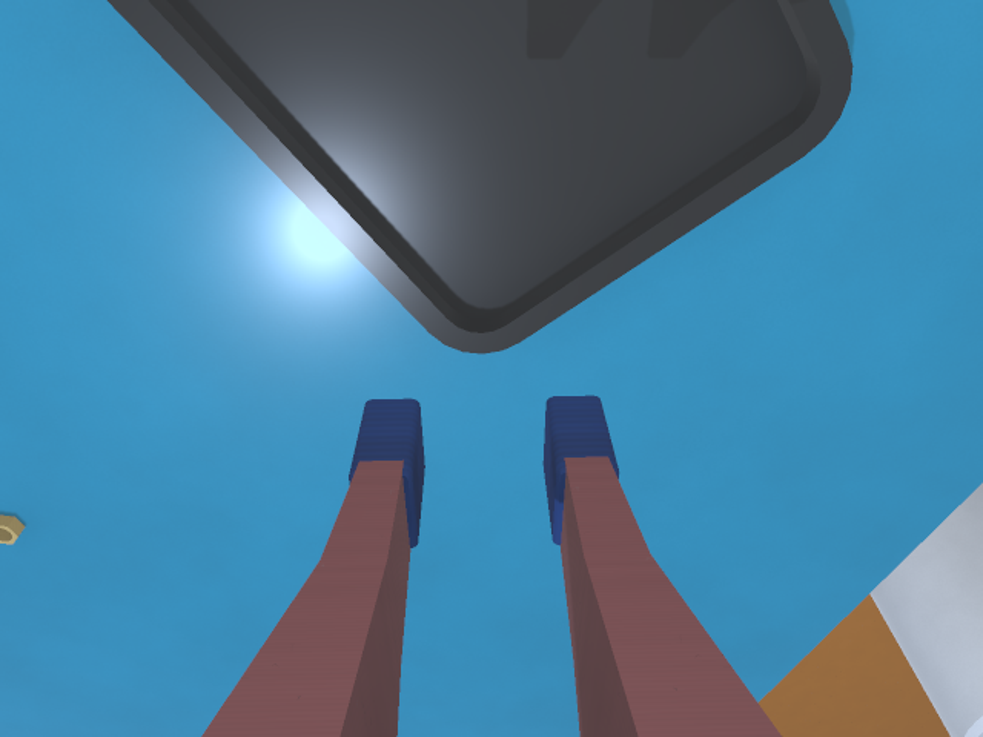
[request] Is the closest approach of the TCP's axis to the spot at pixel 307,333 within 3.9 cm?
[reply] nope
[request] What about the nut located at 9,528, within 13 cm of the jaw tips?
[reply] nope
[request] how much further does the gripper need to advance to be level with the spot at pixel 65,608
Answer in a sentence.
[reply] The gripper's remaining advance to be level with the spot at pixel 65,608 is 10 cm.
[request] Forward distance along the tool axis, fingertips to the spot at pixel 307,333? Answer in a sentence.
[reply] For the fingertips to be even with the spot at pixel 307,333, the arm must advance 10 cm.
